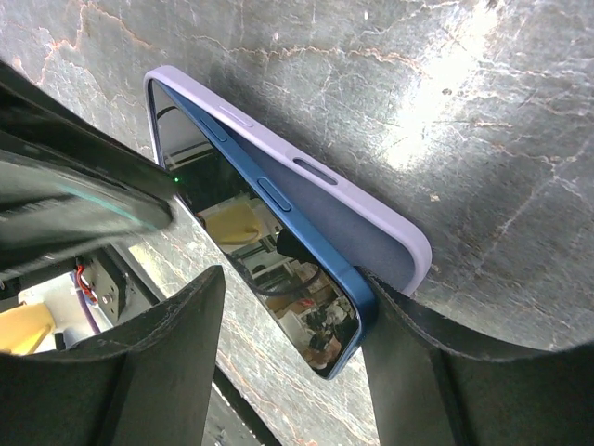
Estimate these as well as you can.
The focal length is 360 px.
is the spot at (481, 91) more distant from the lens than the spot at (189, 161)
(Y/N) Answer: N
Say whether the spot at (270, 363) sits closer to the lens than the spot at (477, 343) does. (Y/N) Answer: N
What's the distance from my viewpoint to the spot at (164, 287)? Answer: 296 mm
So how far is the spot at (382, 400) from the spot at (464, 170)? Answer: 73 mm
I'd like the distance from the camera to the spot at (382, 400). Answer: 105 mm
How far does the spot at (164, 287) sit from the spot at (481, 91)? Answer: 266 mm
